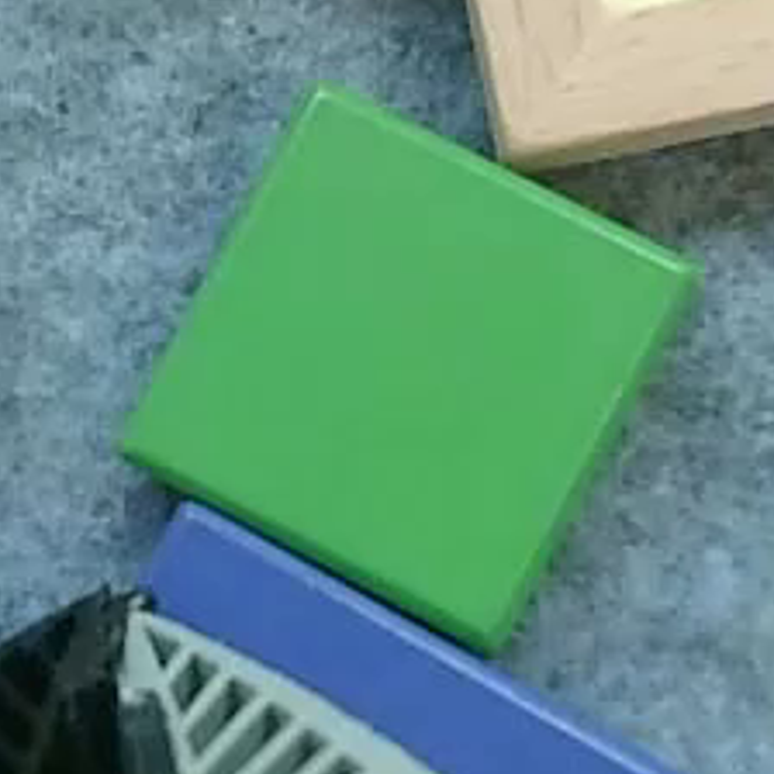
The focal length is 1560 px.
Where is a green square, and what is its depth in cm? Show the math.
Location: (402, 367)
Opposite edges: (304, 554), (508, 173)
Span in the image = √((508 − 304)² + (554 − 173)²) = 432 px
Real span ≈ 3.5 cm
Distance = focal length × real span / span in the image = 1560 × 3.5 / 432 = 12.6 cm
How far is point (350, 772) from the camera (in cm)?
10.5
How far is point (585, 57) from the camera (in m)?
0.127
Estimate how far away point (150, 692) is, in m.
0.115
